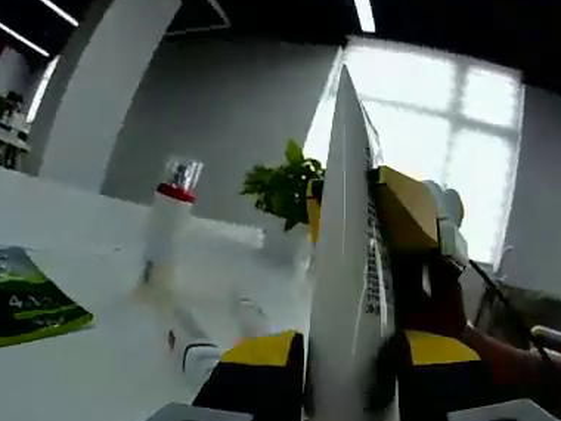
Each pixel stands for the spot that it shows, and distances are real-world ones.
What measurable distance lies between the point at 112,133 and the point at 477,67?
11.045 ft

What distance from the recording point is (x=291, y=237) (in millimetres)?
968

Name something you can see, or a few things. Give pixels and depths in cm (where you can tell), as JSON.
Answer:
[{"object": "tall white tapered plastic tube", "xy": [341, 306], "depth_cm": 9.5}, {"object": "green leaflet", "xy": [14, 293]}, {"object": "red-collared clear-capped bottle", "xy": [167, 231]}, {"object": "white table", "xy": [33, 393]}]

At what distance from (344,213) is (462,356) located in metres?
0.063

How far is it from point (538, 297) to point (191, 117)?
3611mm

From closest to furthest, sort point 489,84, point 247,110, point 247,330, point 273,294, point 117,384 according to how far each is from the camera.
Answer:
point 117,384, point 247,330, point 273,294, point 489,84, point 247,110

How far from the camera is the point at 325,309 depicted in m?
0.097

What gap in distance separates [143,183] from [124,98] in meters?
1.005

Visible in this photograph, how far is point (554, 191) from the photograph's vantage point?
5.988 ft

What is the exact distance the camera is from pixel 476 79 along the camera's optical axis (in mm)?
2180

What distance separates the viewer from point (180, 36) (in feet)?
11.425

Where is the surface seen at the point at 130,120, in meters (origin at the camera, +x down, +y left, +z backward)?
(-1.061, 1.923, -3.494)

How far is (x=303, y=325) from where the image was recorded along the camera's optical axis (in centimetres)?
41.3

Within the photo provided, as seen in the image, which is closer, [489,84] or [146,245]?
[146,245]

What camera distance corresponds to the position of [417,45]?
2.408m

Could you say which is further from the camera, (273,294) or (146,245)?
(273,294)

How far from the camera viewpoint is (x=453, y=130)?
7.222 feet

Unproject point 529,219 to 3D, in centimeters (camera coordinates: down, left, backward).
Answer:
(10.6, -192.4, -188.7)
